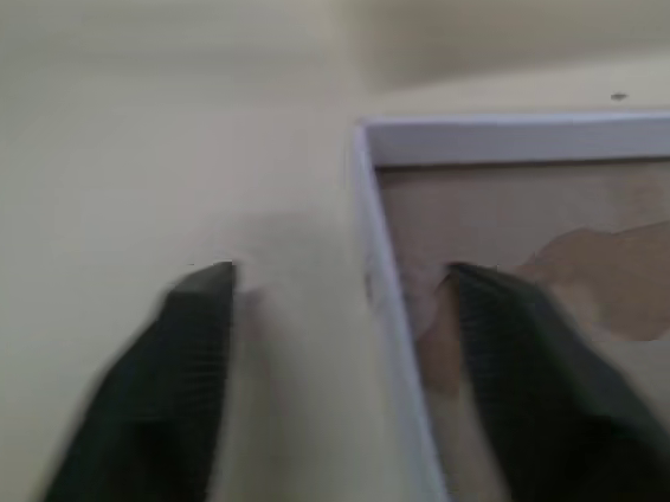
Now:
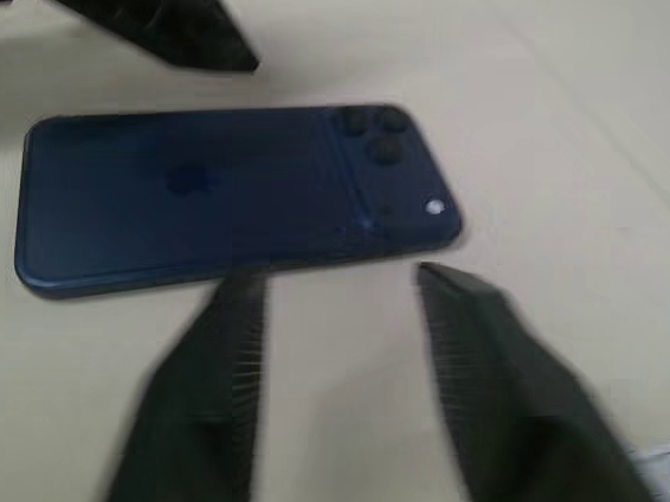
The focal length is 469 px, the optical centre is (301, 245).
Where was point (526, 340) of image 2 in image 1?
on the gripper
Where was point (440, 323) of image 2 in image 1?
on the gripper
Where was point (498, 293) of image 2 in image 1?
on the gripper
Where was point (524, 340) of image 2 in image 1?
on the gripper
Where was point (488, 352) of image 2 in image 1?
on the gripper
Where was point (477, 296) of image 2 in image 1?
on the gripper
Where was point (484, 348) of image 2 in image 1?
on the gripper
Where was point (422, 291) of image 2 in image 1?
on the gripper
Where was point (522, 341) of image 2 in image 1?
on the gripper
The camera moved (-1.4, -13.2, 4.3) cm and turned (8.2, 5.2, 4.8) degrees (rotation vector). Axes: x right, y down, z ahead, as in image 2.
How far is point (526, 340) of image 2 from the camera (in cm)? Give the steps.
Same point in image 1: it moves with the camera, so can't triangulate
Depth ≈ 6.8 cm
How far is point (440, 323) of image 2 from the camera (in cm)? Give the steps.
Same point in image 1: it moves with the camera, so can't triangulate
Depth ≈ 8.4 cm
